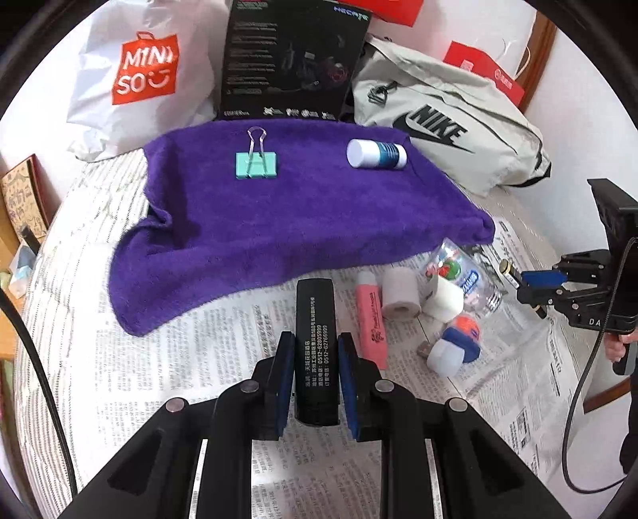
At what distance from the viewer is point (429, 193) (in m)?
0.290

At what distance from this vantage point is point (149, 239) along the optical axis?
0.133m

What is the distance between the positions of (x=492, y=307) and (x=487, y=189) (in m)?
0.290

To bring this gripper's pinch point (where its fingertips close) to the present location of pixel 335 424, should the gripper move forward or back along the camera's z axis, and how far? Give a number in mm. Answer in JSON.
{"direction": "back", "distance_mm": 33}

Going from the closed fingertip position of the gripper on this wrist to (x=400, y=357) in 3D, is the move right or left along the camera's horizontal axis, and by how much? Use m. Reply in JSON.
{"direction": "right", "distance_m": 0.062}

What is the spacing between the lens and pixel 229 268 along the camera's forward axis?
148 mm

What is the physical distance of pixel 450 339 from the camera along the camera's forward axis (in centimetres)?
16.2

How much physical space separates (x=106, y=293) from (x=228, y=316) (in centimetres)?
10.5

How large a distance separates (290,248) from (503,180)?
0.427 metres

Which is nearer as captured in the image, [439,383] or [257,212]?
[439,383]

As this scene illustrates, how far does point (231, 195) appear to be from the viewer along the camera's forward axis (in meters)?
0.214

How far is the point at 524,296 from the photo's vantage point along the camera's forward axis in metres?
0.179

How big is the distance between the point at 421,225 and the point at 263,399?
18.3 cm

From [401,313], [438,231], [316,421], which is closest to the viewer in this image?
[316,421]

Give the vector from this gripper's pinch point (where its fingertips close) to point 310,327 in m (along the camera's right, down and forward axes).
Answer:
(-0.003, -0.010, -0.011)

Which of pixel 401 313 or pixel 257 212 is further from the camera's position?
pixel 257 212

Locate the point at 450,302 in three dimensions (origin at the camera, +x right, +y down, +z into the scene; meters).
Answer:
(0.105, 0.019, 0.170)

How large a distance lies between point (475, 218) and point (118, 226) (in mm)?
373

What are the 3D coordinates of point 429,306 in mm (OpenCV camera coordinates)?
(91, 23, 180)

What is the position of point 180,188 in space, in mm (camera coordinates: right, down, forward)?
(-132, -87, 202)

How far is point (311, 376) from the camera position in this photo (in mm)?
105

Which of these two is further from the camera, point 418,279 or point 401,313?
point 418,279

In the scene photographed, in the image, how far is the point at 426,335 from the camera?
0.178 m

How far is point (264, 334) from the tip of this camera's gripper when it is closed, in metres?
0.041

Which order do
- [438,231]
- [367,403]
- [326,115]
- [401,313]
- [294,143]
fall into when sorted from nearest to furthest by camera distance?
[367,403] < [401,313] < [438,231] < [294,143] < [326,115]

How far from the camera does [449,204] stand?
0.270 meters

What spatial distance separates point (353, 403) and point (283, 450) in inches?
2.99
